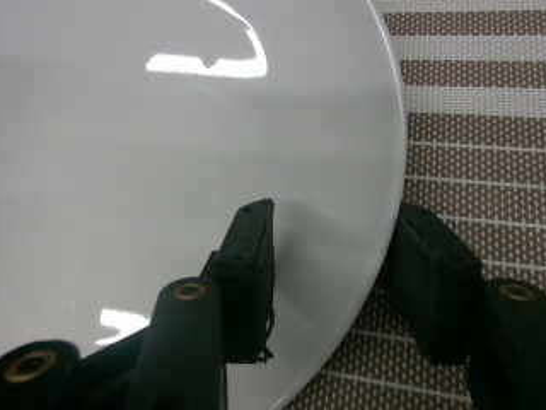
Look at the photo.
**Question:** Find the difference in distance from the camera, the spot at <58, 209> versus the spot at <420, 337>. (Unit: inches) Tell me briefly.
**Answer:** That's about 2.2in.

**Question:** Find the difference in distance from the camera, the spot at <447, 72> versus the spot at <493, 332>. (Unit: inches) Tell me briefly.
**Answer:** That's about 2.8in.

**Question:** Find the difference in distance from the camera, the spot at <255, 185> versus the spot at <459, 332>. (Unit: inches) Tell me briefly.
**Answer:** That's about 1.5in.

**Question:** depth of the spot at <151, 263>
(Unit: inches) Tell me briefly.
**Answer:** About 4.3in.

